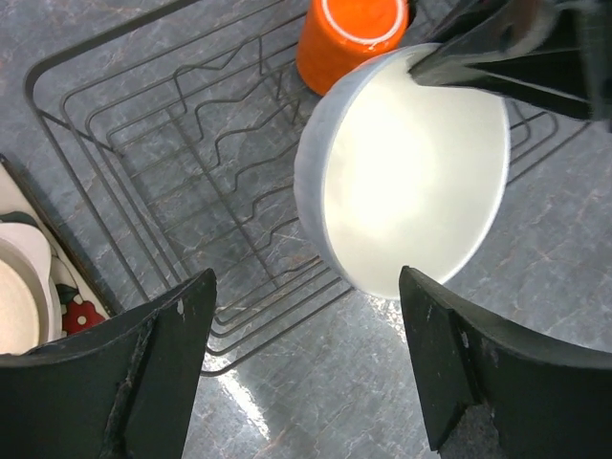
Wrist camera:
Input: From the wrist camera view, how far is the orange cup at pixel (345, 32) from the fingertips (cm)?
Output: 23.5 centimeters
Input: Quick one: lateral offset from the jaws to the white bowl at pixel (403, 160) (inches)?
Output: 2.2 inches to the right
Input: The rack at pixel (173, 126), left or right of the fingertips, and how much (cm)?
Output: 13.7 centimeters to the left
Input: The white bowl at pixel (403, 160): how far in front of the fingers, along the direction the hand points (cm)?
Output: 9.1 centimeters
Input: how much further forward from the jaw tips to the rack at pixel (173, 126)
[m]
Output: 0.241 meters
